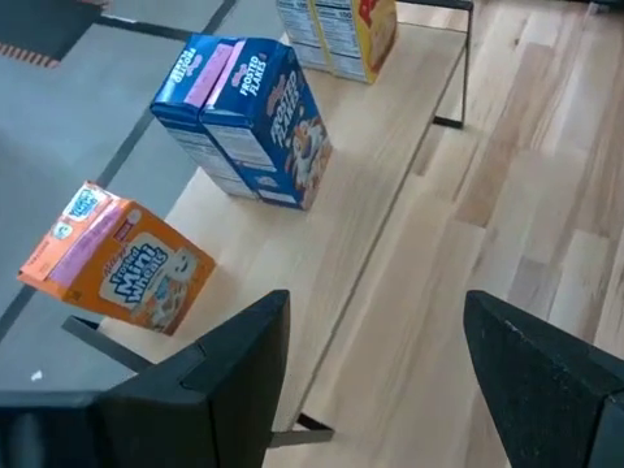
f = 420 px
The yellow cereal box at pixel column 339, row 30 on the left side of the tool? yes
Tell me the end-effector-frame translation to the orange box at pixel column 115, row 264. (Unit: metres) Go 0.156 metres to the left, 0.052 metres down and 0.147 metres forward.
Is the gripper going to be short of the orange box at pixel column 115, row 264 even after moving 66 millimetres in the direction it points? yes
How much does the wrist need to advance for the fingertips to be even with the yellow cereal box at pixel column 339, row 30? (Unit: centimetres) It's 30.4 centimetres.
